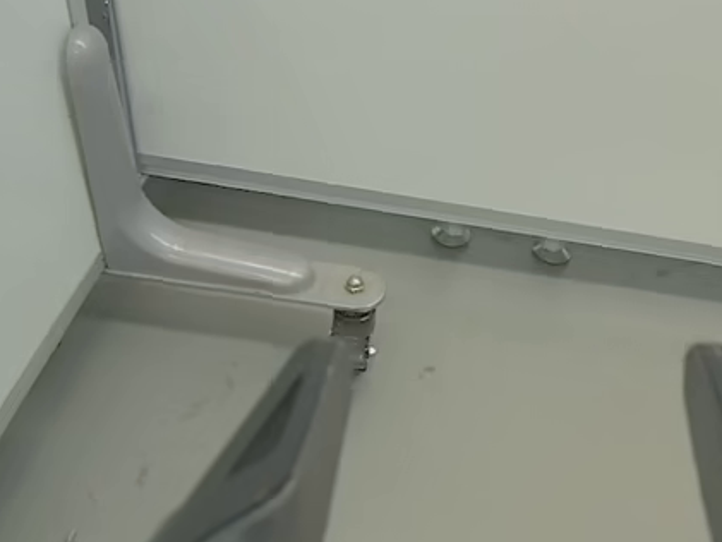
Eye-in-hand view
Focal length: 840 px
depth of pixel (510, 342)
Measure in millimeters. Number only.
720
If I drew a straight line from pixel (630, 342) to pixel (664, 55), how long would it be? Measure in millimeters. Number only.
254
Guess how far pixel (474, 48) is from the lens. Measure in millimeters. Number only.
638
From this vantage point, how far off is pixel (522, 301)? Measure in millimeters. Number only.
760
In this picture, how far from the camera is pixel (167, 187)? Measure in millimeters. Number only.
826
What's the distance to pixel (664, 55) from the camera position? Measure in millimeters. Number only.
614
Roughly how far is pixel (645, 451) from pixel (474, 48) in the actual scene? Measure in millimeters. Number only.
341
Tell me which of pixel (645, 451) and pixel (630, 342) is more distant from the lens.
pixel (630, 342)
